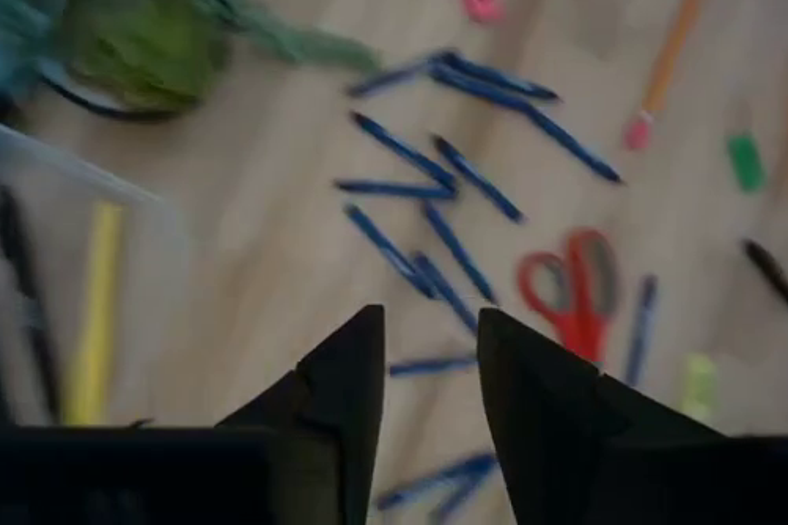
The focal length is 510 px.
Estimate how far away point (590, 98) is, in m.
0.391
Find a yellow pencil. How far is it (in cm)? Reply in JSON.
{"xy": [92, 368], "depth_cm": 29.2}
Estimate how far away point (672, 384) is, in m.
0.403
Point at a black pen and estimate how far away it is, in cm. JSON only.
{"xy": [765, 264], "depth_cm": 42.5}
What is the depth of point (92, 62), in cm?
23.6
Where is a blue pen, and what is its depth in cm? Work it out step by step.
Position in the image: (444, 146)
Endpoints: (432, 136), (520, 220)
Size in the image = sqrt((520 - 432)**2 + (220 - 136)**2) = 122 px
Physical size ~ 8.7 cm
Distance from the camera = focal length * physical size / size in the image = 510 * 8.7 / 122 = 36.4 cm
